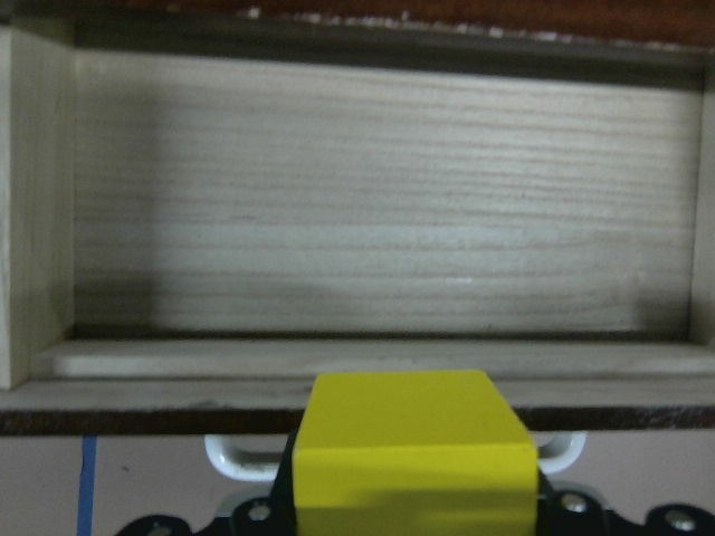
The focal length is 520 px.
Measured from the camera, point (489, 388) is 136 mm away.
In the depth comparison of point (543, 518) and point (438, 175), the closer one is point (543, 518).
The 3D distance between point (489, 388) and point (18, 136) comes to 187 mm.
The z-distance from the camera to point (327, 53) is 242 mm.
Given point (18, 136) and point (184, 265), the farther one from the lens is point (184, 265).
Along the camera's viewing axis, point (515, 118) is 254 mm out.
A straight line from point (184, 265) to point (438, 175) would be 128 mm long.
The direct distance between point (543, 518) and point (327, 53) works out to 212 mm.
